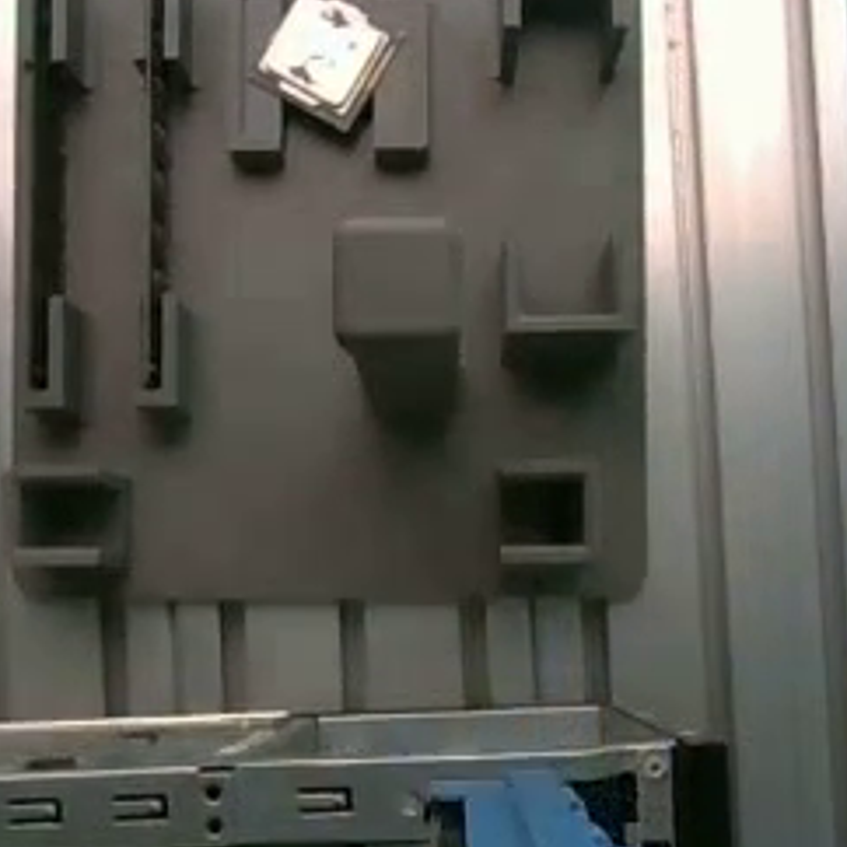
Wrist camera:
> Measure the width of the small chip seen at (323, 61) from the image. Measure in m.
About 0.04 metres.
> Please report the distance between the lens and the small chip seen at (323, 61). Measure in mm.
That's 443 millimetres.
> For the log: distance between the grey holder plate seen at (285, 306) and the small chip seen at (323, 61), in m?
I get 0.08 metres.
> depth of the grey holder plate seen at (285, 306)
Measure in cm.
Approximately 45 centimetres.
